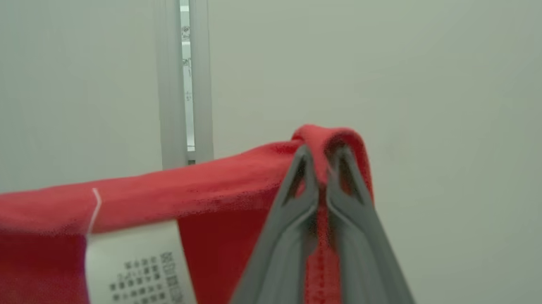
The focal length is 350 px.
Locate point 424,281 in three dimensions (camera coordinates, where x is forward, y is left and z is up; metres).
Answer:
(0.562, -0.252, -0.213)

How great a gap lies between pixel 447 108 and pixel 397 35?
143 millimetres

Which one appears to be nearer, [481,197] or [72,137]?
[481,197]

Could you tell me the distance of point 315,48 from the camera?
55.3cm

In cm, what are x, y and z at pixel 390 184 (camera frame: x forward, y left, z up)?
(55.6, -19.4, -5.3)

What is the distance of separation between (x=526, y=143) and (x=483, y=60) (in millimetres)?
153

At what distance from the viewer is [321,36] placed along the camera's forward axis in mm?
550

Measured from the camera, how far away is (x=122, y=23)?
584 mm

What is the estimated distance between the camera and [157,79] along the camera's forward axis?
0.584 meters

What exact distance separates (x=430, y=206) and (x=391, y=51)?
10.34 inches

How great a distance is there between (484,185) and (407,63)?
0.773 feet

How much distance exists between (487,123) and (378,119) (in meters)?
0.178

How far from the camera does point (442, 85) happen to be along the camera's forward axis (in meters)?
0.532

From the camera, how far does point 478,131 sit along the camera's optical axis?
1.742 feet

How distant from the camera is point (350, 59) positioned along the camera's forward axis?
0.548 metres

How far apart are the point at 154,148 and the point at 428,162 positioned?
0.449 m

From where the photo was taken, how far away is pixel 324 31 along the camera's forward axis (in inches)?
21.61

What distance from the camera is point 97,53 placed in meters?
0.593

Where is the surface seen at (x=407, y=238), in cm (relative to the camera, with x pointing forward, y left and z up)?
(55.9, -22.3, -14.1)

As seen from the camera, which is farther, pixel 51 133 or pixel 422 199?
pixel 51 133

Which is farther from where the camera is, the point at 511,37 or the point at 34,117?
the point at 34,117
